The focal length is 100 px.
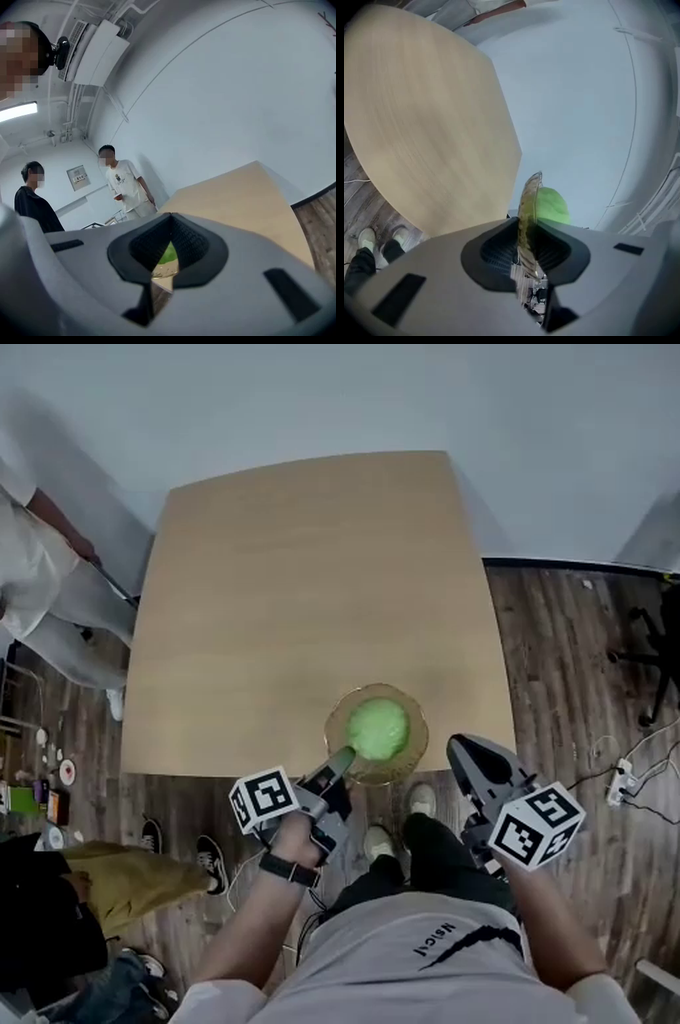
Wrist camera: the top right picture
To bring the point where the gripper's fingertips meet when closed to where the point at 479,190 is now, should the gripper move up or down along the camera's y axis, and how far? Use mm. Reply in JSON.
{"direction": "down", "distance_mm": 34}

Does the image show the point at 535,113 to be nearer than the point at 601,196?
Yes

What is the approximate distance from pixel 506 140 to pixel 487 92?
1.097 ft

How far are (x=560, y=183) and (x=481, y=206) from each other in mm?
1155

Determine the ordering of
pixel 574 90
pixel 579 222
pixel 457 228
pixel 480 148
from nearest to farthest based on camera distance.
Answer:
1. pixel 457 228
2. pixel 480 148
3. pixel 574 90
4. pixel 579 222

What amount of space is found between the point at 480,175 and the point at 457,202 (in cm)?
14.4

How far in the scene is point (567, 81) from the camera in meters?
0.60

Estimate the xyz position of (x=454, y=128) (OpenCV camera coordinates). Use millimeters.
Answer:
(-189, -129, 292)

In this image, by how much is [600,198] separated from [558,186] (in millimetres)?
849

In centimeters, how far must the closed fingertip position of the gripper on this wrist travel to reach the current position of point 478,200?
29.6

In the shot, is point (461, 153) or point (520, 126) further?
point (520, 126)

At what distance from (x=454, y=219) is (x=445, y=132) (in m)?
0.26

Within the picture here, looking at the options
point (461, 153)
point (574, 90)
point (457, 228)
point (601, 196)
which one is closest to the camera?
point (457, 228)

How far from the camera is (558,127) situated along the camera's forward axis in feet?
2.77

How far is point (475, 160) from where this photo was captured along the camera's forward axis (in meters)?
0.38

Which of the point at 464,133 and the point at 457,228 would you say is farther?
the point at 464,133

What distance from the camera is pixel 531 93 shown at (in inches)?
28.66

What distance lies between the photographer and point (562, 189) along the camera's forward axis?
1.27 metres

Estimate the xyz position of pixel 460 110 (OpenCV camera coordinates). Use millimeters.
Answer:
(-192, -208, 313)

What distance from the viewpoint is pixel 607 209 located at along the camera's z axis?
4.488 feet

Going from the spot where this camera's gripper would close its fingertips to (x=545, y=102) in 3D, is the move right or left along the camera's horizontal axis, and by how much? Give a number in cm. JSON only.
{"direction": "right", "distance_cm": 26.4}

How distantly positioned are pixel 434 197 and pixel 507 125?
71.8 cm

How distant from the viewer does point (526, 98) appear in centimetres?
76.3

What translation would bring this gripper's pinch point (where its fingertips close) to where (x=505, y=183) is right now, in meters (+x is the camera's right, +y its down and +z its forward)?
(-0.058, 0.037, 0.468)

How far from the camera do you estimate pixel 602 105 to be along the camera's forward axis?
0.61m

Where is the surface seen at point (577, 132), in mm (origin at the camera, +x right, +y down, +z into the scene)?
(634, -349, 822)

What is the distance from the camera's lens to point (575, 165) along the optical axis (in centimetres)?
102.4
